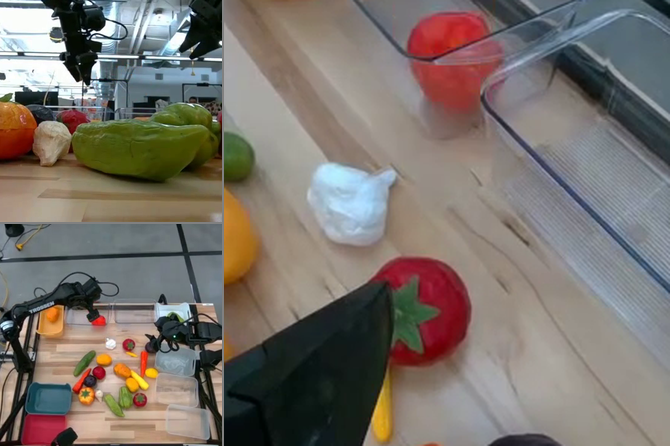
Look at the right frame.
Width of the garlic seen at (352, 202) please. around 6 centimeters
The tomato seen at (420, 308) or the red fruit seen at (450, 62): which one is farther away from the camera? the red fruit
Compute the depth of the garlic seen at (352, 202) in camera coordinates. around 33 centimeters
